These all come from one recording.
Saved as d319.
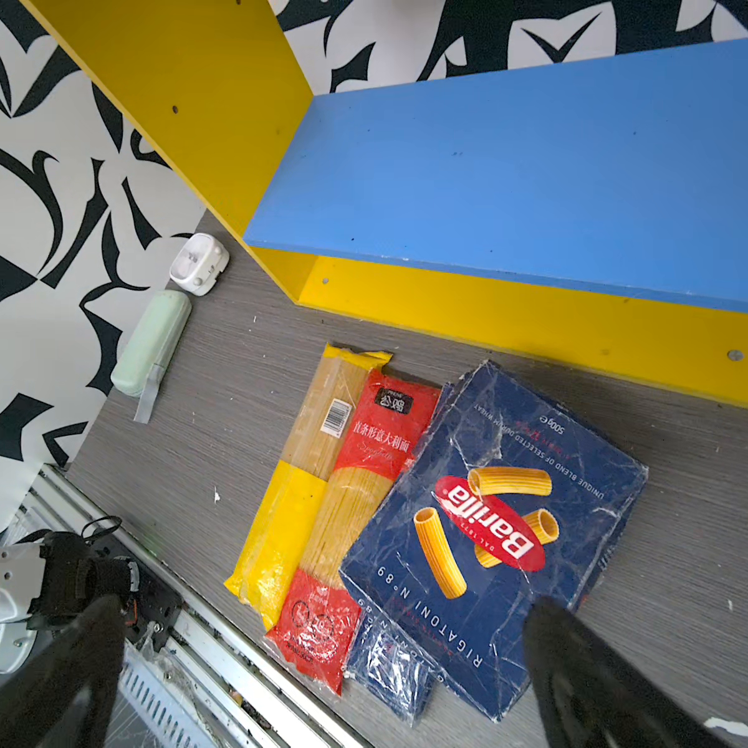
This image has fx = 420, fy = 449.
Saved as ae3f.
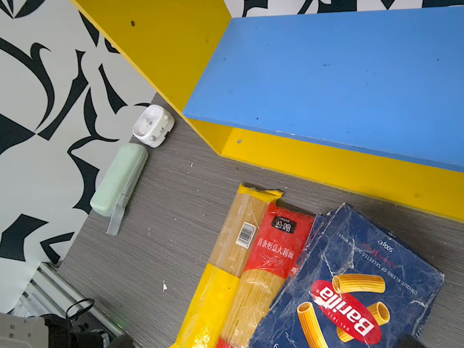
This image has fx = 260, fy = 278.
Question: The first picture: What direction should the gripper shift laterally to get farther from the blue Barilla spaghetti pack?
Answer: left

